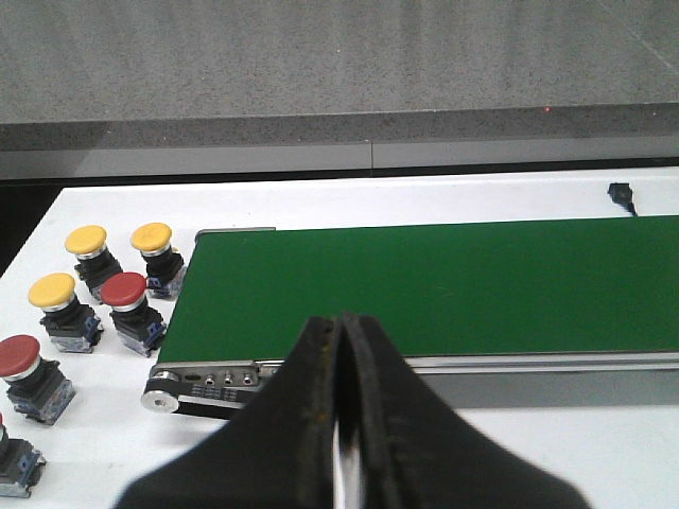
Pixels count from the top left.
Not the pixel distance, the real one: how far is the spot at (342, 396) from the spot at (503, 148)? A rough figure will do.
Taking depth into account, the spot at (342, 396) and the spot at (503, 148) are 24 inches apart.

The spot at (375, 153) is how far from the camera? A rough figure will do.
The spot at (375, 153) lies at roughly 26 inches from the camera.

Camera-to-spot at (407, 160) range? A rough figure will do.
The camera depth at the spot at (407, 160) is 26 inches.

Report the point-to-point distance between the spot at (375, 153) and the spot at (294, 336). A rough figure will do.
The spot at (375, 153) and the spot at (294, 336) sit about 13 inches from each other.

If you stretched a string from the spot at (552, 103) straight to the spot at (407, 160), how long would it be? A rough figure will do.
The spot at (552, 103) and the spot at (407, 160) sit about 7 inches from each other.

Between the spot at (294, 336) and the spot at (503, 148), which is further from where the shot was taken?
Between the spot at (294, 336) and the spot at (503, 148), the one that lies farther from the camera is the spot at (503, 148).

